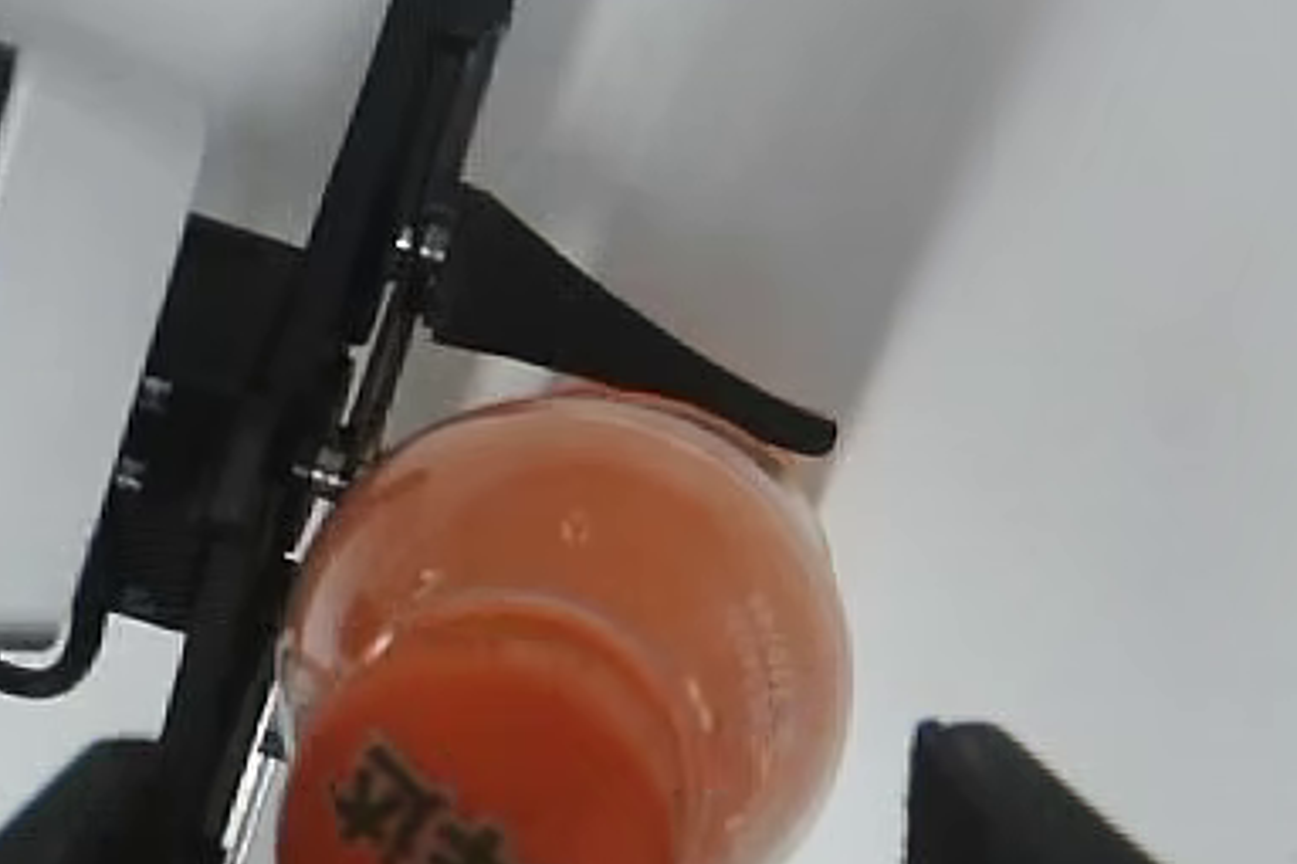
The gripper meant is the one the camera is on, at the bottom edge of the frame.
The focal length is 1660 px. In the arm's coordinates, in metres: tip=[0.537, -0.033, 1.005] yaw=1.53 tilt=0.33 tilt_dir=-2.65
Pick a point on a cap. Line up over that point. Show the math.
Cap: at (489, 838)
Spot straight below the gripper: (544, 858)
Error right in the image ≈ -0.003 m
Error up in the image ≈ 0.003 m
Image right, in the arm's axes = (cos(yaw), sin(yaw)) = (cos(1.53), sin(1.53)) = (0.041, 0.999)
Image up, in the arm's axes = (-sin(yaw), cos(yaw)) = (-0.999, 0.041)
Move = error right * image right + error up * image up = -0.003 * (0.041, 0.999) + 0.003 * (-0.999, 0.041) = (-0.003, -0.003) m
Goal = tip + move = (0.537, -0.033) + (-0.003, -0.003) = (0.534, -0.036) m
Distance to move = sqrt((-0.003)^2 + (-0.003)^2) = 0.004 m
Lined up to begin with (within 0.02 m)? 0.004 < 0.02, so yes
